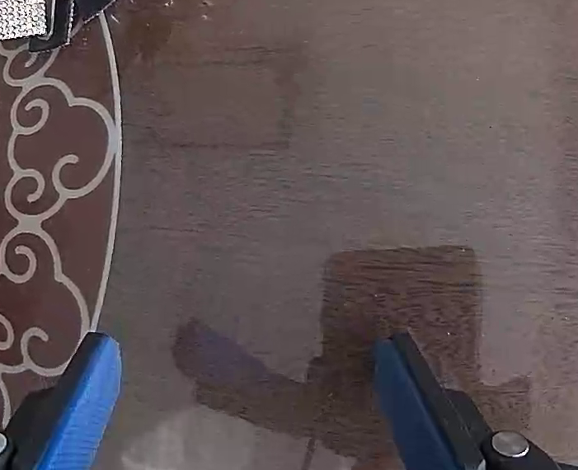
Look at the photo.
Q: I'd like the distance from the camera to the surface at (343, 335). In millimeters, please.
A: 131 millimeters
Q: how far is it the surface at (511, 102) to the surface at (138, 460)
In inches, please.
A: 5.9 inches
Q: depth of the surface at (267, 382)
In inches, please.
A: 5.3 inches
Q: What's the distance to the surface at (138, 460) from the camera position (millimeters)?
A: 142 millimeters
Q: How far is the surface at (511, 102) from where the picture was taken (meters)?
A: 0.127 meters
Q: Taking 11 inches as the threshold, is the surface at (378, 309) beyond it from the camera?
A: no
